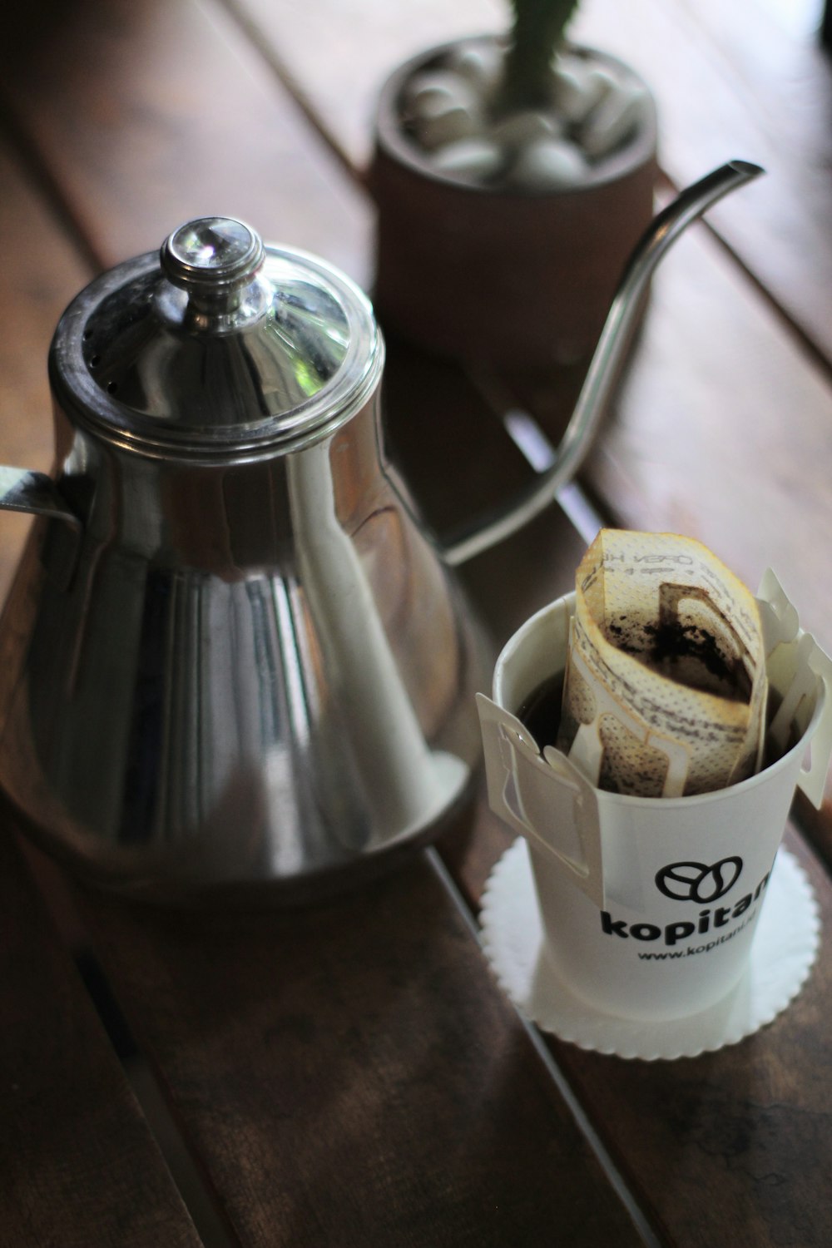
| depth at the white paper doily | 59 cm |
| the white pebble at x=549, y=165 distance from viewpoint | 74 cm |
| camera-nearest of the dark coffee liquid at x=550, y=716 and the brown ceramic pot | The dark coffee liquid |
| depth reading for the spot at pixel x=829, y=45 | 96 cm |
| the spot at pixel x=235, y=191 depth value | 87 cm |
| nearest to cam (the spot at pixel x=46, y=557|the spot at pixel x=720, y=230) | The spot at pixel x=46, y=557 |
